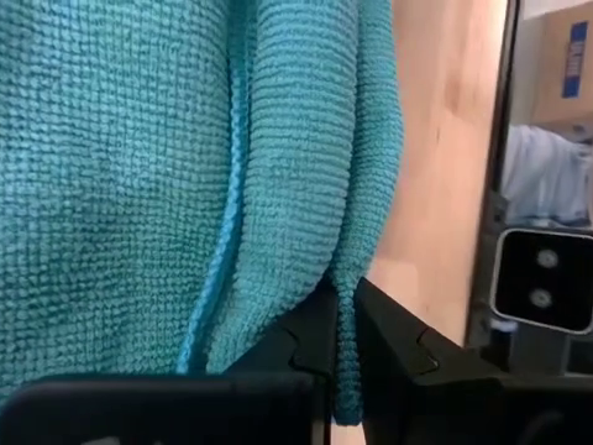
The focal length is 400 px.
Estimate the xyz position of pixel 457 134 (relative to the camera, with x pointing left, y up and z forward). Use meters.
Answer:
(-0.066, 0.036, 0.161)

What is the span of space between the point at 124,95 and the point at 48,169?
2.3 centimetres

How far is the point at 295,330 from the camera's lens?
0.072 meters

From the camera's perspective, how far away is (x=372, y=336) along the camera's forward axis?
0.248 feet

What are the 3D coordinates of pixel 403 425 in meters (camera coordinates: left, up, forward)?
(-0.017, -0.031, 0.061)

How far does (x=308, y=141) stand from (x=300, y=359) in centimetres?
5.1

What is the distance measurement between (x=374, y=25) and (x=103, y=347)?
11.1 centimetres

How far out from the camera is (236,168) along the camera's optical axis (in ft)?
0.342

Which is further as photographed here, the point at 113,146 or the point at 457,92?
the point at 457,92

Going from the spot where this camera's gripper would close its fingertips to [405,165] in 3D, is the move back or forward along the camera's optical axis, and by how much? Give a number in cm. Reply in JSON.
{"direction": "forward", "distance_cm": 3.2}

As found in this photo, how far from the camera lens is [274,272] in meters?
0.091

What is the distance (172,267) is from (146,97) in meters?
0.041

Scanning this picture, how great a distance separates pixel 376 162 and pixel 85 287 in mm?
77

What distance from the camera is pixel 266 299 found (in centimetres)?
9.0

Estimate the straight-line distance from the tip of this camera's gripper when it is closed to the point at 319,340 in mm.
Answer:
42

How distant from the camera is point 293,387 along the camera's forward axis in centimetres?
3.4

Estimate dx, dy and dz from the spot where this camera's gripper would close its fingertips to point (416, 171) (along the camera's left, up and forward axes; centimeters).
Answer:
(-3.0, 3.9, 3.6)

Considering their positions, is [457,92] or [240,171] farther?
[457,92]

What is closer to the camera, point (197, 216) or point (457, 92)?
point (197, 216)

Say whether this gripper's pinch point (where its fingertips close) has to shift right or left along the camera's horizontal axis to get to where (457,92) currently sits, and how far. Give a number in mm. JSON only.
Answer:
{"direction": "right", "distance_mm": 51}

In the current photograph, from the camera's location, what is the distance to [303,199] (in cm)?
9.2

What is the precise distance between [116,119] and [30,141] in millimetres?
18

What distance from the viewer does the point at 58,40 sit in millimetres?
85

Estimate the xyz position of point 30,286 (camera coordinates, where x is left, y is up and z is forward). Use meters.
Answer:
(0.055, -0.013, 0.084)

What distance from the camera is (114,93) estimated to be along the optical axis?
9.1 cm
